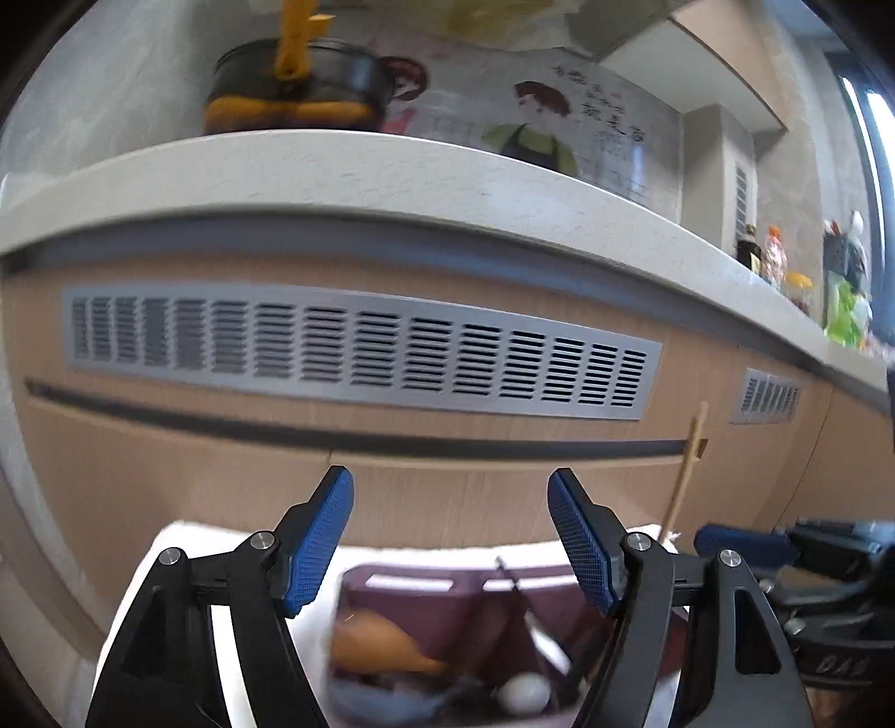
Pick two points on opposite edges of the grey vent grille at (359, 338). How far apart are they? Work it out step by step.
Actual size: about 7.8 cm
Opposite edges: (354, 401), (364, 293)
Size in the image = sqrt((364 - 354)^2 + (401 - 293)^2) = 108 px
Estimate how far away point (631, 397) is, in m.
0.30
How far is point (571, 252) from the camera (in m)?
0.23
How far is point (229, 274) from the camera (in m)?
0.20
